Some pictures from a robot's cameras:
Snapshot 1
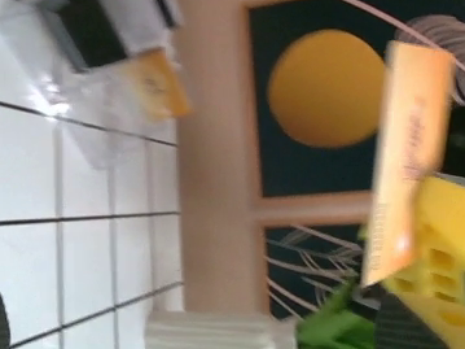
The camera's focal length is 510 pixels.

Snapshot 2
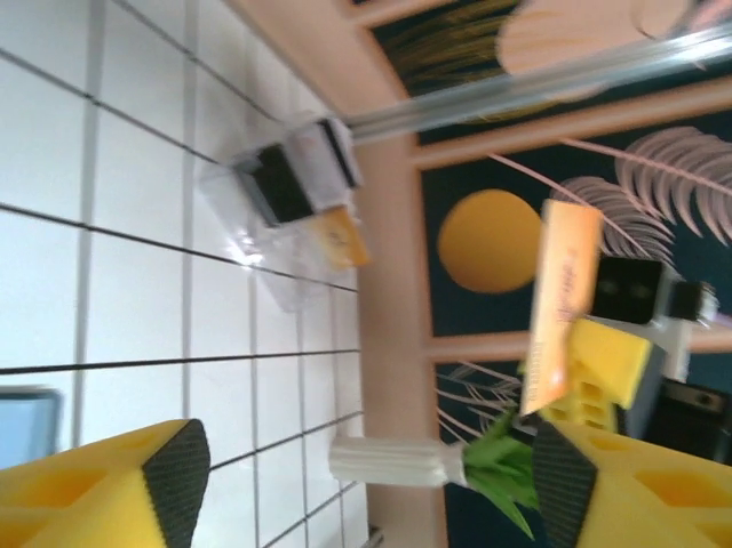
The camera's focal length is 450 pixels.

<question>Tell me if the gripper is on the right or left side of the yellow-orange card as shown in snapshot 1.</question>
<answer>left</answer>
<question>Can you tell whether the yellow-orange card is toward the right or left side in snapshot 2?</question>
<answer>right</answer>
